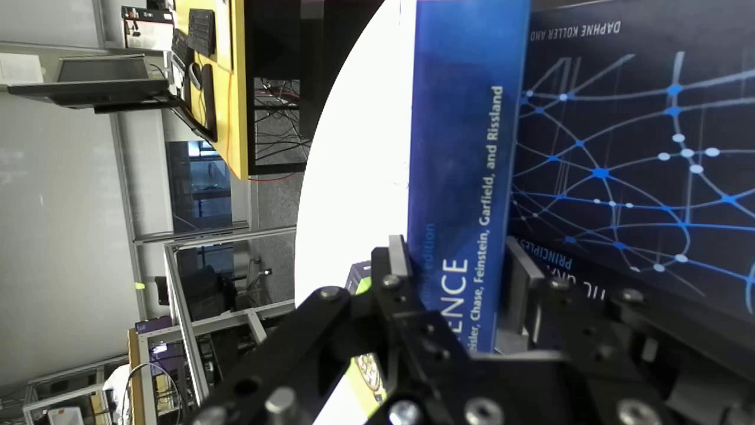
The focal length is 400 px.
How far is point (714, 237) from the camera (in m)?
0.183
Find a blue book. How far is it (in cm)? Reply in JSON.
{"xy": [459, 147], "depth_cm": 13.3}
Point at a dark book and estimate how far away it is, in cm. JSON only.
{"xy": [624, 183], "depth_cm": 21.3}
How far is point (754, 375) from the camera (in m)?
0.087
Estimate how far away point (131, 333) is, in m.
2.390
